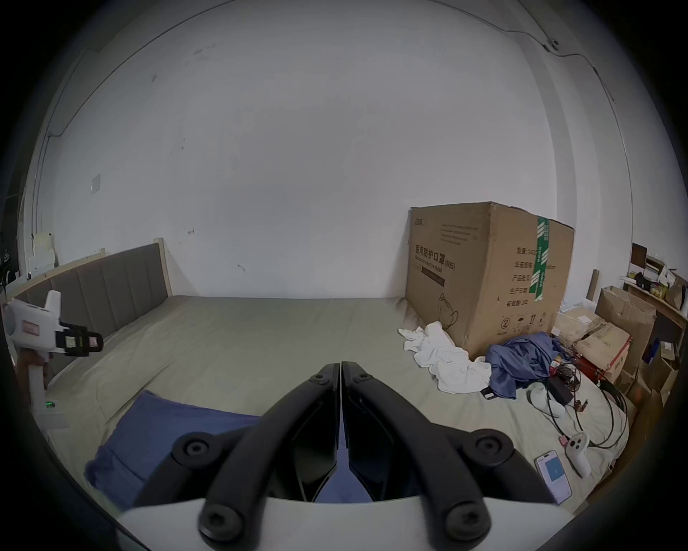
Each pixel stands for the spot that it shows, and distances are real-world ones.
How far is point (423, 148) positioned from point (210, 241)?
4.249 feet

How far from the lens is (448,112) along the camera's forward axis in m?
0.838

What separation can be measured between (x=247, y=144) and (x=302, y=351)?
1057mm

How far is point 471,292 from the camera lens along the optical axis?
0.527 meters

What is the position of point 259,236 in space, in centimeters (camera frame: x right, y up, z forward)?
(-44.9, 20.8, 101.1)

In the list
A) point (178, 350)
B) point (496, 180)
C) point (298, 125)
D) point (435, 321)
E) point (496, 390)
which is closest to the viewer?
point (496, 390)

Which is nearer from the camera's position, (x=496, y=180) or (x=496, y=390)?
(x=496, y=390)

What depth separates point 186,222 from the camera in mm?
957

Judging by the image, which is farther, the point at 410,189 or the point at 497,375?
the point at 410,189

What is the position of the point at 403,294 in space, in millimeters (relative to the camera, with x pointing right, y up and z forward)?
(340, -106, 1130)

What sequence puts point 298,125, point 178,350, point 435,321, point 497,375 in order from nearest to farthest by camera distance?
1. point 497,375
2. point 178,350
3. point 435,321
4. point 298,125

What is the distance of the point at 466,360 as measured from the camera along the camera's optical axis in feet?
1.605

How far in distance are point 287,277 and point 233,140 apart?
2.757ft

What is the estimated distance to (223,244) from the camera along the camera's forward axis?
100.9cm

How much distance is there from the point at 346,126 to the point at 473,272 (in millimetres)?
918

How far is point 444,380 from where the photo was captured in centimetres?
45.4

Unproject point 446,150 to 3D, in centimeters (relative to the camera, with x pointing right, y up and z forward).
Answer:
(57.5, 70.3, 91.2)

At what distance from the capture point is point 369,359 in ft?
1.967

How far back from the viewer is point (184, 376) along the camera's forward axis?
1.419ft

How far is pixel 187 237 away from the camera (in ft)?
3.220

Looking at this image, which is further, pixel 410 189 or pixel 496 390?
pixel 410 189

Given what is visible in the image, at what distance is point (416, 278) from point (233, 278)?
99.8cm

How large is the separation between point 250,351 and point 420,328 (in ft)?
2.036
